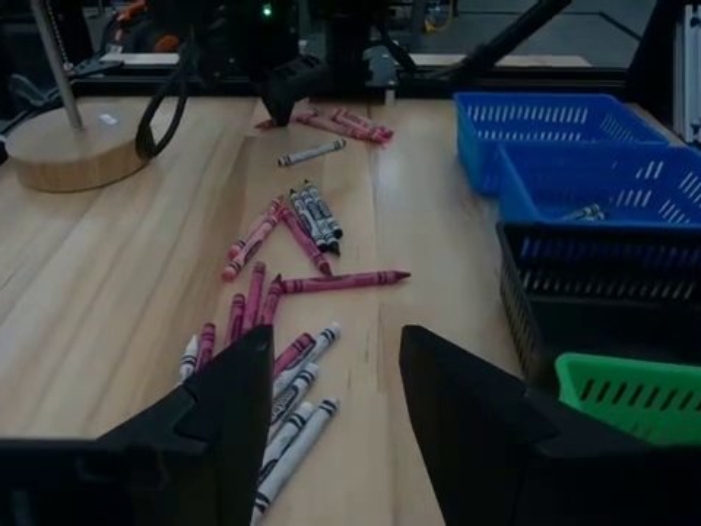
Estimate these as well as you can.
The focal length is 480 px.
Input: How far from the tips of my gripper is the white crayon at (297, 452)? In m, please.
Output: 0.148
Input: To aim at the green tray at (676, 403), where should the TCP go, across and up or down? In m, please. Positive means left and down.
Output: -0.167, +0.080
Input: What advance is still needed to bring the fingertips level with the pinkish crayon at (305, 243)? In m, please.
Output: 0.258
